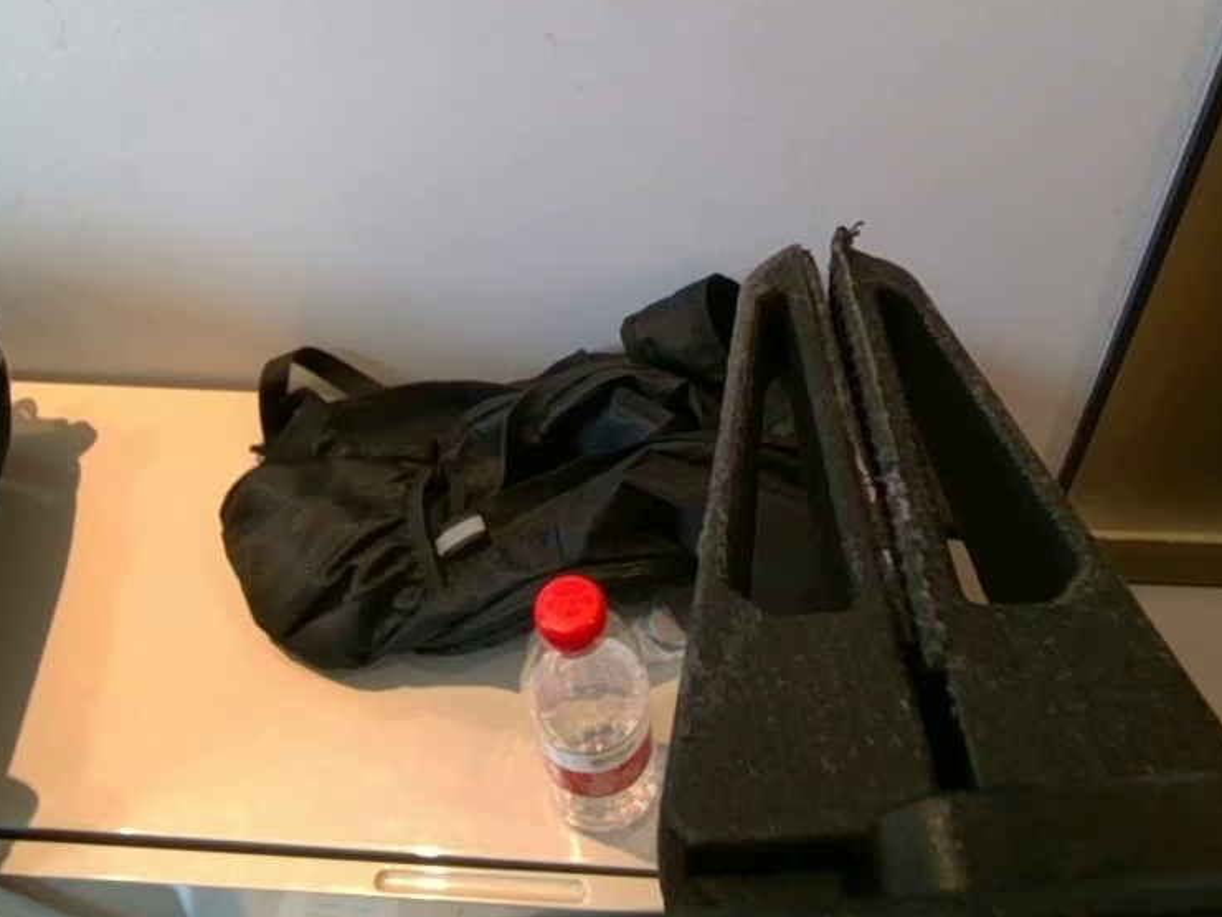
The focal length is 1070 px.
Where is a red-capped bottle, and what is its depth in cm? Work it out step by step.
Location: (592, 704)
Edge pixels: (536, 720), (652, 687)
Size in the image = sqrt((652 - 536)^2 + (720 - 687)^2) = 121 px
Actual size ≈ 5.7 cm
Distance from the camera = focal length * actual size / size in the image = 1070 * 5.7 / 121 = 50.4 cm
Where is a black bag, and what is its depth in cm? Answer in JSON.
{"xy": [461, 506], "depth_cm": 66.9}
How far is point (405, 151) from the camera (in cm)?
67.0
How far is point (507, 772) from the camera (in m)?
0.628
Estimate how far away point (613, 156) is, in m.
0.662
